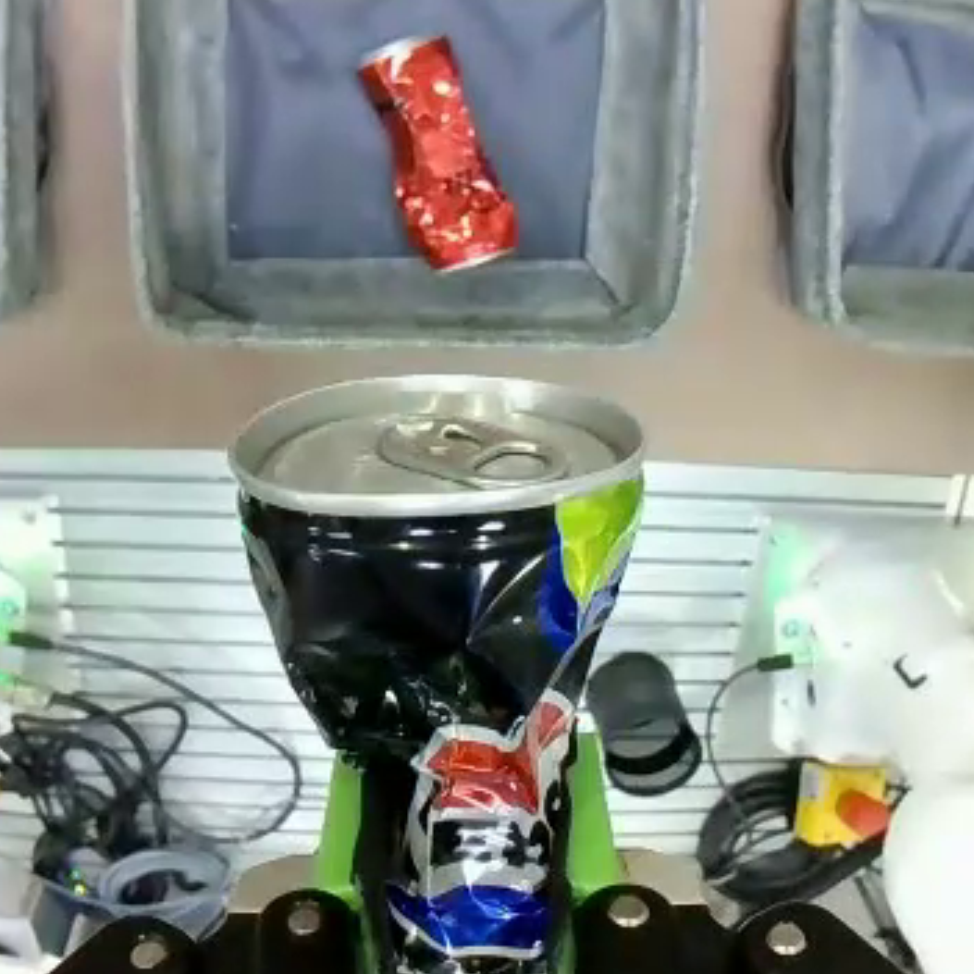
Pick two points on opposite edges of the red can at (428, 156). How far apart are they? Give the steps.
Actual size ≈ 4.5 cm
Endpoints: (396, 169), (477, 138)
Apparent size = √((477 - 396)² + (169 - 138)²) = 87 px
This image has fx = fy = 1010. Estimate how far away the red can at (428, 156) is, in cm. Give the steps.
Depth = focal length × actual size / apparent size = 1010 × 4.5 / 87 = 52.2 cm
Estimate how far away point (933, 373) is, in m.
0.595
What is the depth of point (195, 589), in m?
0.815
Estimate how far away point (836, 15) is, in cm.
44.1
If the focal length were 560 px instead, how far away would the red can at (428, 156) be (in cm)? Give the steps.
Depth = focal length × actual size / apparent size = 560 × 4.5 / 87 = 29.0 cm
